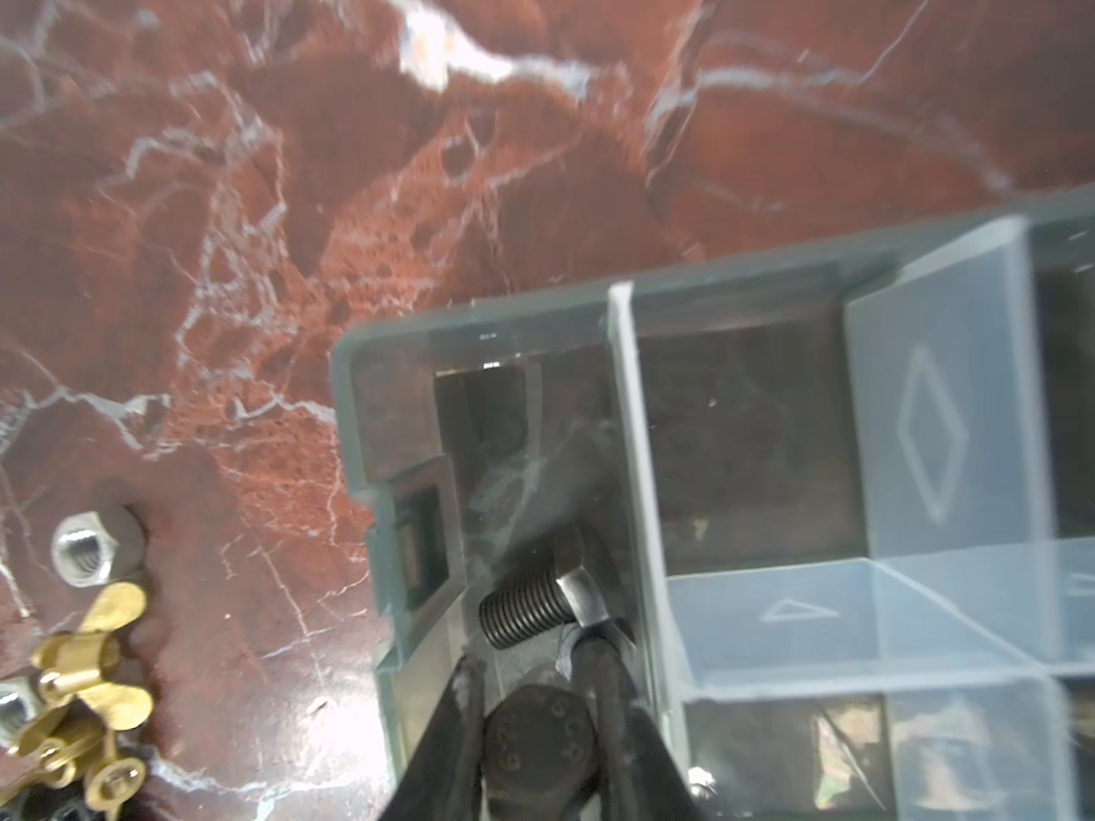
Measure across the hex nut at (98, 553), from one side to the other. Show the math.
Actual size ≈ 2.4 cm
Opposite edges: (92, 511), (104, 584)
Apparent size = √((104 − 92)² + (584 − 511)²) = 74 px
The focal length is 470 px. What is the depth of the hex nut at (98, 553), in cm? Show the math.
Depth = focal length × actual size / apparent size = 470 × 2.4 / 74 = 15.2 cm
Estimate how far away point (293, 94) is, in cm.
15.7
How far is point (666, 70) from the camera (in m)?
0.140
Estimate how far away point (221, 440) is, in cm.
16.5
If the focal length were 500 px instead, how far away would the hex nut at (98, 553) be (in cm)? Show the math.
Depth = focal length × actual size / apparent size = 500 × 2.4 / 74 = 16.2 cm
